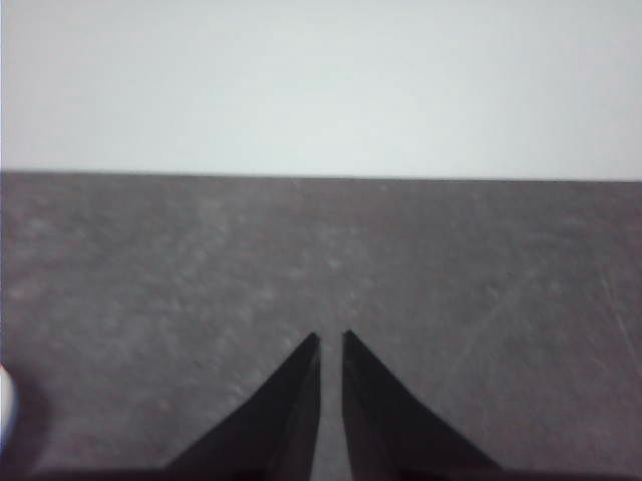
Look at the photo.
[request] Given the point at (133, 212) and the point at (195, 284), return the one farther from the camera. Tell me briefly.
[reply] The point at (133, 212) is further away.
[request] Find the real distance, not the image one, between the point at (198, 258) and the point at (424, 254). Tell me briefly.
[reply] ~26.2 cm
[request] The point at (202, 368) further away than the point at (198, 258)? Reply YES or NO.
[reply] NO
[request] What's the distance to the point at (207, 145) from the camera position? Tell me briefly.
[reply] Depth: 74.1 cm.
